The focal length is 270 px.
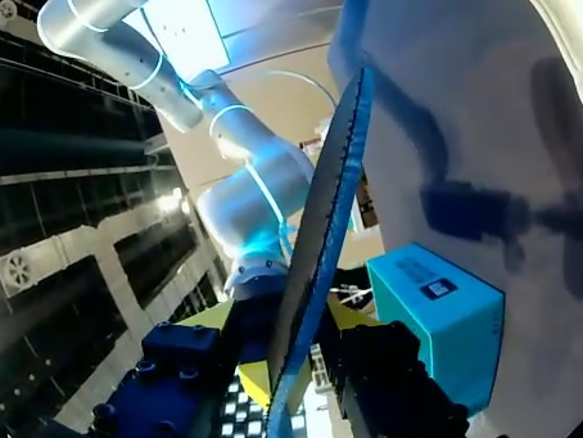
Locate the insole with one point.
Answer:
(329, 206)

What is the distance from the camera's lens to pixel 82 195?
4.094m

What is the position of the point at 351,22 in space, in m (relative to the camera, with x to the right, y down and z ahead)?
(0.154, -0.479, 0.529)

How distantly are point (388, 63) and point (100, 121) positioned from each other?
20.419 ft

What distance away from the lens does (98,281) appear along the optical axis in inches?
162.63

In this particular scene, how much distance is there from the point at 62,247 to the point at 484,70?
542.5 cm

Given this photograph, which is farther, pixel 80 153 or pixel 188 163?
pixel 80 153

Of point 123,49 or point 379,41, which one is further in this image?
point 379,41

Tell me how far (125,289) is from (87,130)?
341.1 cm

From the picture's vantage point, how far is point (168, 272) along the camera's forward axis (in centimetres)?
612.2

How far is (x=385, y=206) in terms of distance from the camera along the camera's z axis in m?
0.813

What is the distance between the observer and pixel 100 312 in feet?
13.152

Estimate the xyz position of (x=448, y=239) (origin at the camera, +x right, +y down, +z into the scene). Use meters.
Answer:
(0.306, 0.045, 0.466)

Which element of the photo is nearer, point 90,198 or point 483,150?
point 483,150

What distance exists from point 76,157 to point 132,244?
7.375 feet

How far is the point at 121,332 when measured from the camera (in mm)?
4326

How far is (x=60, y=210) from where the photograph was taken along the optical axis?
3.596 meters

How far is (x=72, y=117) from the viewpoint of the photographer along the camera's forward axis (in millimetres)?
3853
